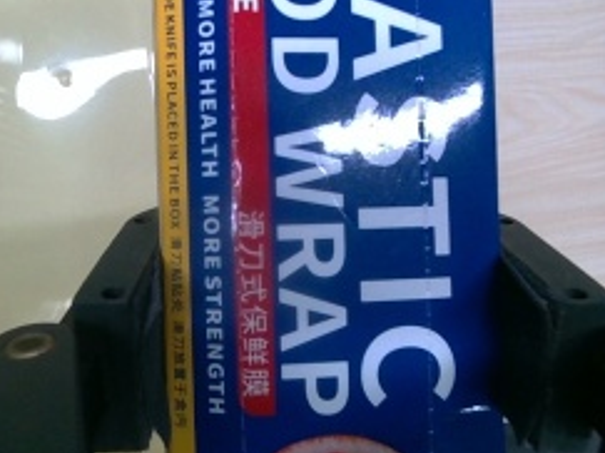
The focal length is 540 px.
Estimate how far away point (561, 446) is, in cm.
7.7
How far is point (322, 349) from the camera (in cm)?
8.3
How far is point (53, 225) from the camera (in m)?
0.354
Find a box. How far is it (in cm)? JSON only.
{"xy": [327, 182], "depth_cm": 8.4}
